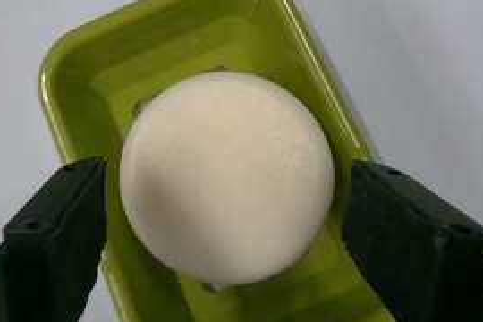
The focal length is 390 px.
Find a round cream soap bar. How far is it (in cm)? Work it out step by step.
Position in the image: (226, 167)
Edges: (131, 130), (321, 225)
Size in the image = sqrt((321 - 131)^2 + (225 - 130)^2) = 212 px
Real size: about 6.1 cm
Distance = focal length * real size / size in the image = 390 * 6.1 / 212 = 11.2 cm
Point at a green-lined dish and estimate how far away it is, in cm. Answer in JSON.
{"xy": [220, 20], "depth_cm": 14.7}
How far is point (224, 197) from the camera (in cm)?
11.0
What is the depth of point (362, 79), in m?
0.155
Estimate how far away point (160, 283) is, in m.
0.133
